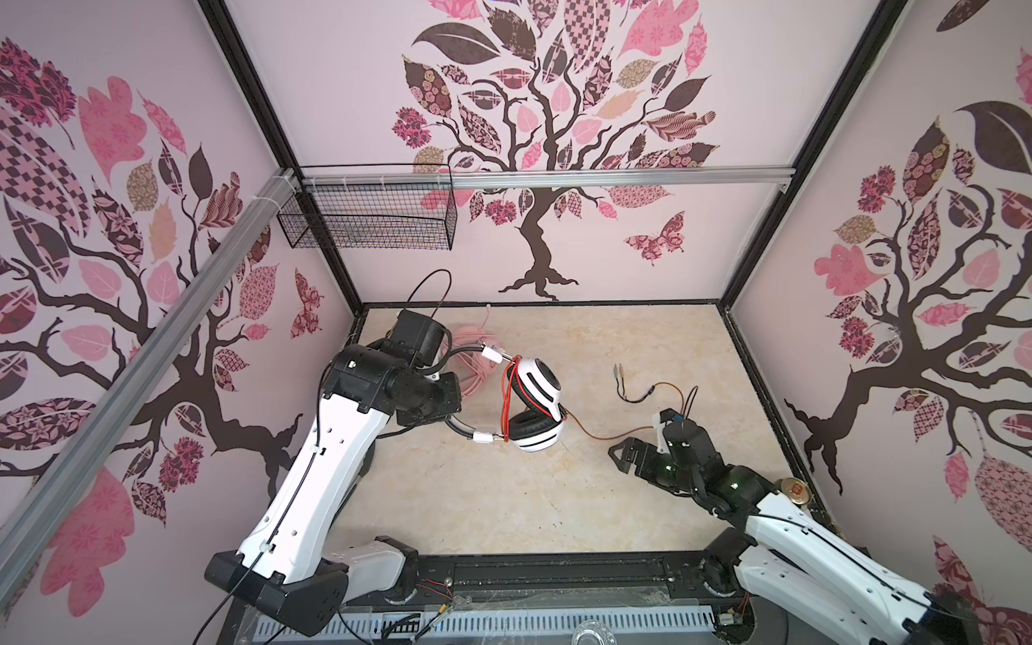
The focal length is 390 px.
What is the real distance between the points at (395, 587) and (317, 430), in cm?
38.0
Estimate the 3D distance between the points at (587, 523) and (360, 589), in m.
0.461
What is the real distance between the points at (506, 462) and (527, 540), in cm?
17.6
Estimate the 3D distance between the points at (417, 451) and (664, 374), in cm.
67.6
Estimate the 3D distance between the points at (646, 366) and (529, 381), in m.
0.582
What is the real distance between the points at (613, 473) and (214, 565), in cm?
72.4
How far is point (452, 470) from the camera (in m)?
0.908
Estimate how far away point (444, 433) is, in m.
0.962
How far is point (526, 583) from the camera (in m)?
0.767
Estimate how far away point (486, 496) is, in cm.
86.9
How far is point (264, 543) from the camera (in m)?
0.377
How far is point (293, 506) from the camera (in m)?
0.388
